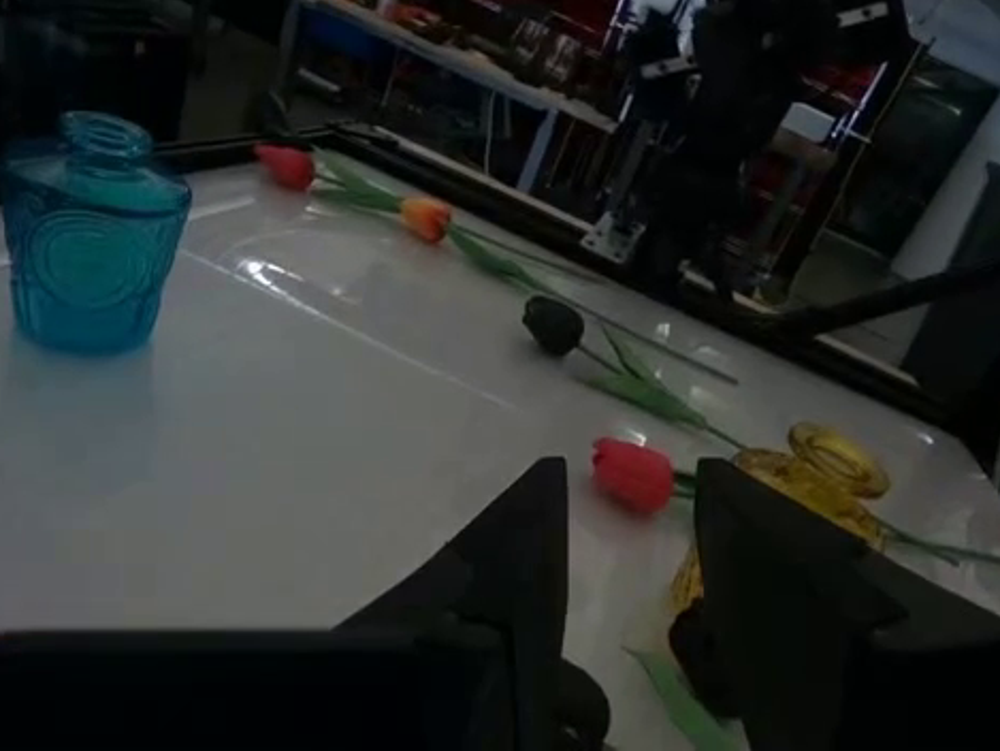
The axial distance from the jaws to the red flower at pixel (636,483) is twenty-three centimetres.
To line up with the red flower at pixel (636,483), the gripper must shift right.
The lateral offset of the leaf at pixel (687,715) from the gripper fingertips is three centimetres to the right.
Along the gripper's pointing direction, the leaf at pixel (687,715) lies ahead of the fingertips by ten centimetres.
